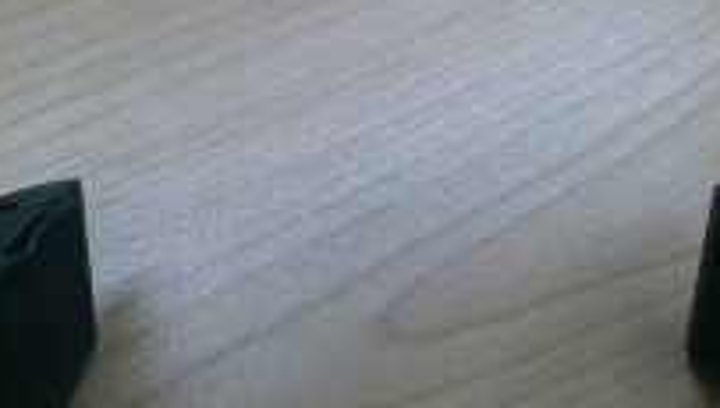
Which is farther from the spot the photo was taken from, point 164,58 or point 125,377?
point 164,58
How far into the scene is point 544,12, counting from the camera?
12.9 centimetres
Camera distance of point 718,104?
12.2 centimetres
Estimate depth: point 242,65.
12.1 centimetres
